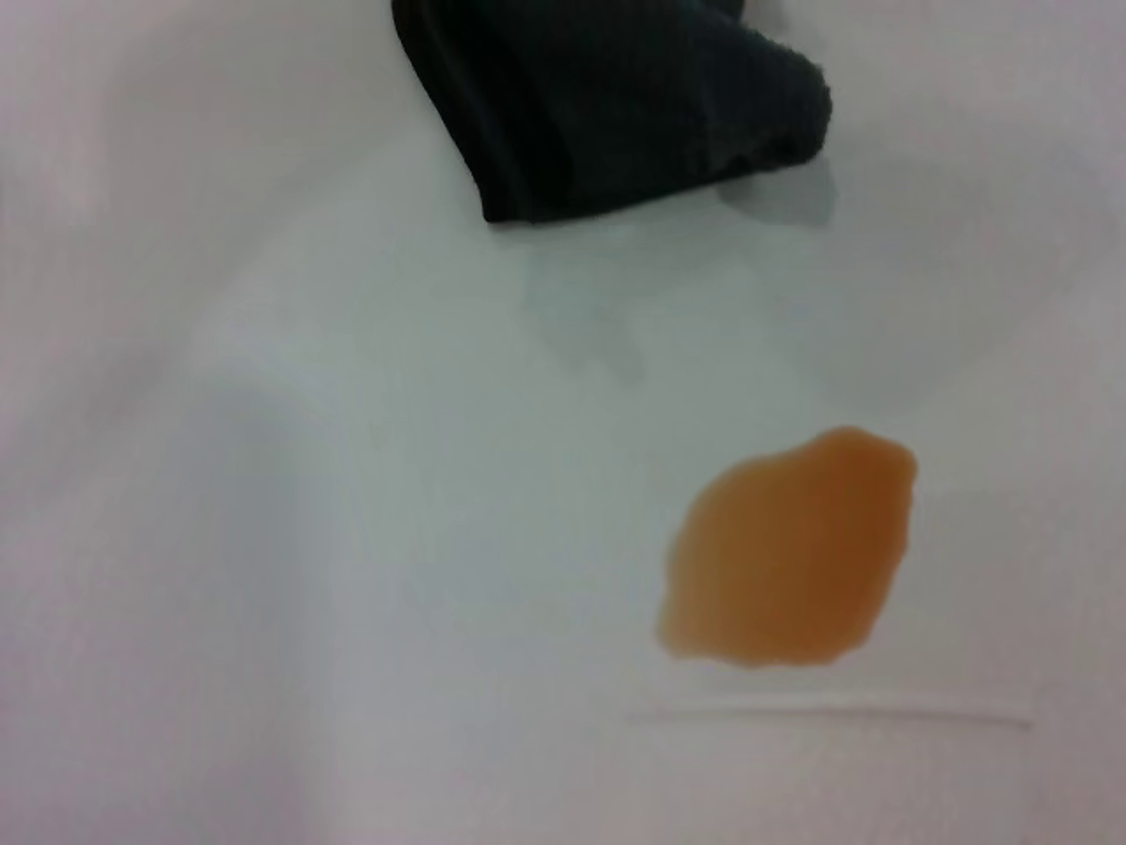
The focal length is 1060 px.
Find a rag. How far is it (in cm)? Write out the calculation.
Position in the image: (616, 97)
Edges: (438, 112), (831, 112)
Span in pixels = 831 - 438 = 393 px
Physical span ≈ 10.2 cm
Distance from the camera = focal length · physical span / span in pixels = 1060 · 10.2 / 393 = 27.5 cm
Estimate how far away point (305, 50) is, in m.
0.298
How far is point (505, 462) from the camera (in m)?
0.247
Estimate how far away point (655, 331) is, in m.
0.262
